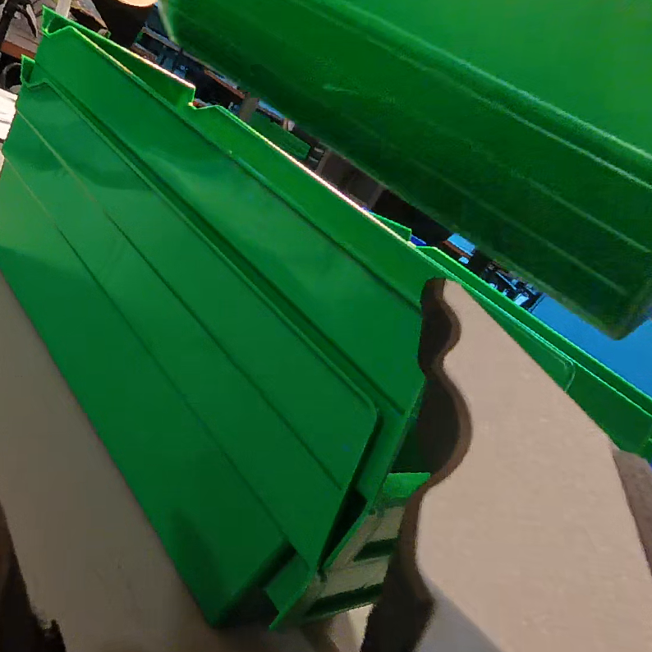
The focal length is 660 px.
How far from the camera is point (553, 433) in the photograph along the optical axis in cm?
9.7

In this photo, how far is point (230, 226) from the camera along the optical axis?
225 mm

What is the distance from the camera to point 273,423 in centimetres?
20.6

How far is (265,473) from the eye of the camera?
0.207m

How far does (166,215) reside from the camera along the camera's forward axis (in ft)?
0.812

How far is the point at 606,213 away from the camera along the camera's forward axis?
0.687 feet

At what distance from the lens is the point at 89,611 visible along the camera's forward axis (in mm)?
190

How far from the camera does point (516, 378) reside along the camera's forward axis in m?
0.107
